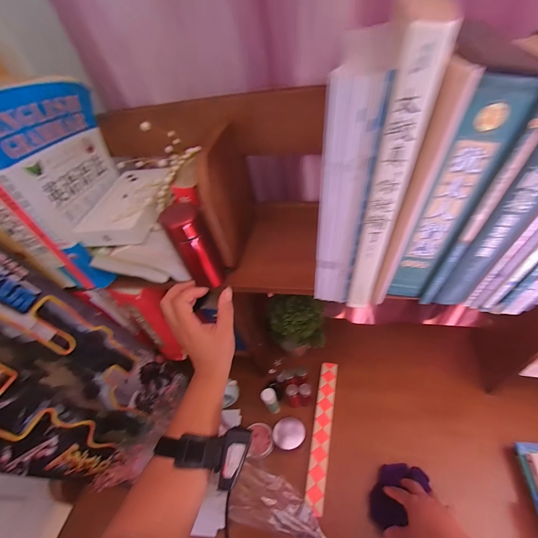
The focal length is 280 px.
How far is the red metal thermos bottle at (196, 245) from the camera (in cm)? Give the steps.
Opposite edges: (171, 204), (220, 287)
Actual size ~ 13.3 cm
Size in pixels = sqrt((220 - 171)**2 + (287 - 204)**2) = 96 px
Depth = focal length * actual size / size in pixels = 280 * 13.3 / 96 = 38.8 cm
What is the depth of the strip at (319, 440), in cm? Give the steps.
Opposite edges: (329, 362), (313, 510)
Actual size ~ 32.1 cm
Size in pixels = sqrt((329 - 313)**2 + (510 - 362)**2) = 149 px
Depth = focal length * actual size / size in pixels = 280 * 32.1 / 149 = 60.3 cm
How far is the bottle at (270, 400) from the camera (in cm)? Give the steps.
Opposite edges: (264, 388), (277, 413)
Actual size ~ 6.1 cm
Size in pixels = sqrt((277 - 264)**2 + (413 - 388)**2) = 28 px
Depth = focal length * actual size / size in pixels = 280 * 6.1 / 28 = 61.0 cm
